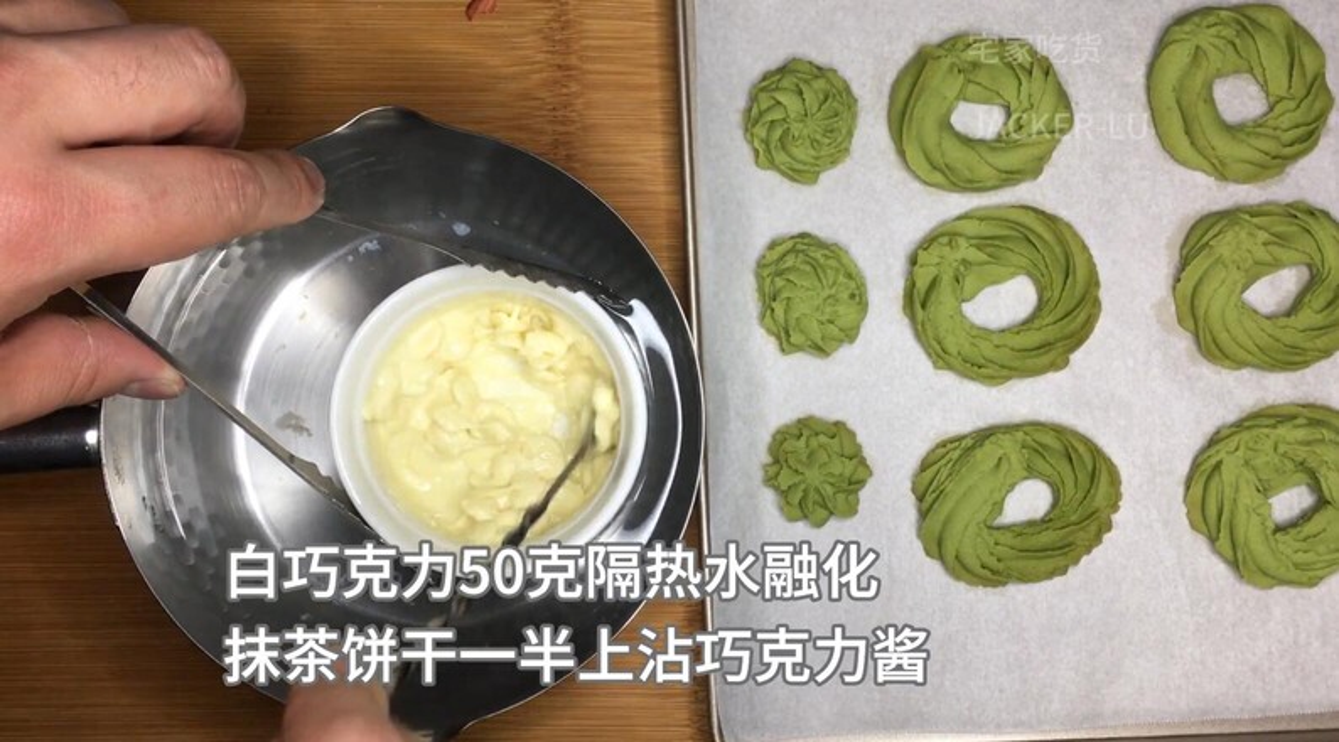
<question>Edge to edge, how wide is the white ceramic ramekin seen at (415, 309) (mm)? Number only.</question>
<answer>85</answer>
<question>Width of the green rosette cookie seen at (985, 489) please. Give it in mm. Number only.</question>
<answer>64</answer>
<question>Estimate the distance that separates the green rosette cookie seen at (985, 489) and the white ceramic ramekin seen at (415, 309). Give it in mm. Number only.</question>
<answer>191</answer>
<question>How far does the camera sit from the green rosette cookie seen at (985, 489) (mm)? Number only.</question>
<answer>464</answer>
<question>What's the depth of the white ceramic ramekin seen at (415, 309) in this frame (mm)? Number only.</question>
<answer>397</answer>
